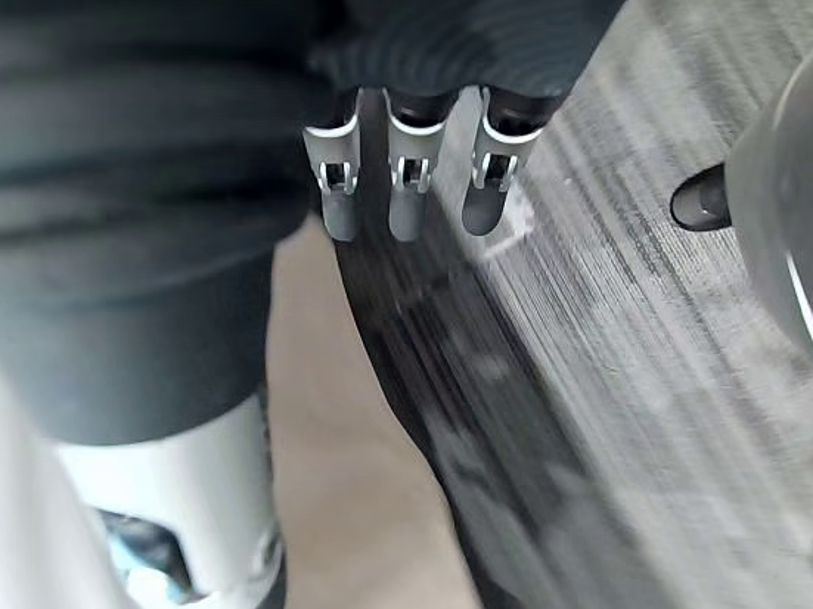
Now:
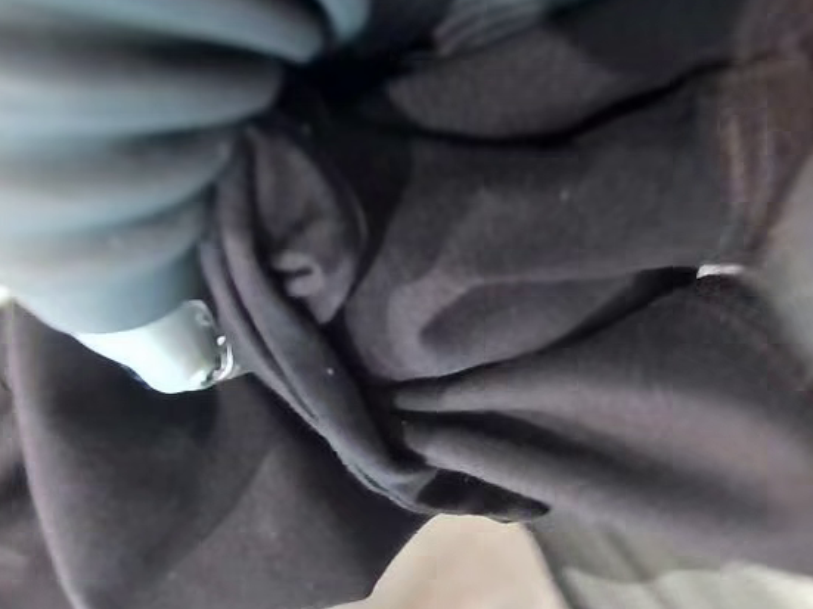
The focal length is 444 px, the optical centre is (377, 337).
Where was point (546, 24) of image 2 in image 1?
moved
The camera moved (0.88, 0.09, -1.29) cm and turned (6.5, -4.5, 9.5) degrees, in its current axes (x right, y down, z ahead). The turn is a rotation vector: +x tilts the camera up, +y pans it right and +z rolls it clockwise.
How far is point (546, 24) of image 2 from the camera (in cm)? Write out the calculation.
Same point in image 1: it moved, so can't triangulate
Estimated depth ~ 6.5 cm
